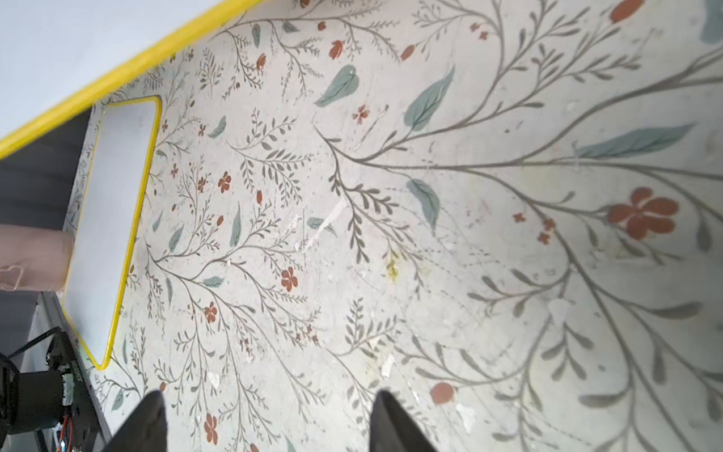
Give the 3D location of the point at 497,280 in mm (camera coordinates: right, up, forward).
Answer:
(51, -19, 169)

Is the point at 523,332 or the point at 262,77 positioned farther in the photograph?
the point at 262,77

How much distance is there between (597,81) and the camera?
0.159 meters

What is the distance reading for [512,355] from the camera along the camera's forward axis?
164 millimetres

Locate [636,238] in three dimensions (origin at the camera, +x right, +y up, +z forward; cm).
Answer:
(8.5, -0.3, 14.8)

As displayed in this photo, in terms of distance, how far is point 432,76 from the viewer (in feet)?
0.644

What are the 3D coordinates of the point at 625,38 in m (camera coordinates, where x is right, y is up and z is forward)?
(0.089, 0.062, 0.155)

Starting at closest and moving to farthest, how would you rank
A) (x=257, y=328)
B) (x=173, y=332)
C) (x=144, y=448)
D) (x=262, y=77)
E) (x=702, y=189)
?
(x=144, y=448) < (x=702, y=189) < (x=257, y=328) < (x=262, y=77) < (x=173, y=332)

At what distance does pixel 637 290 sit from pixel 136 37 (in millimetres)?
196

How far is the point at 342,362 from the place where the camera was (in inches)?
8.14

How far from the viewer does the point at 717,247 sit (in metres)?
0.138

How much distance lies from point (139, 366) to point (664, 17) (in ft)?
1.352

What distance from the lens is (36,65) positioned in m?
0.147

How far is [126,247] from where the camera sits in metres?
0.394

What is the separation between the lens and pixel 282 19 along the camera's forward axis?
0.272m

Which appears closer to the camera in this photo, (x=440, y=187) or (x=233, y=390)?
(x=440, y=187)

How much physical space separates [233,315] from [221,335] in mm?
19

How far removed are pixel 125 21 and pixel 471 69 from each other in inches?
6.06

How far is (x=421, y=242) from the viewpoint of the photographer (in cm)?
18.9

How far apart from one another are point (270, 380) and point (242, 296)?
0.056 metres

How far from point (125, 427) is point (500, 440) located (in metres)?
0.136

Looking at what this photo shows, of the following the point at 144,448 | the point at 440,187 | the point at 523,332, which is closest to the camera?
the point at 144,448
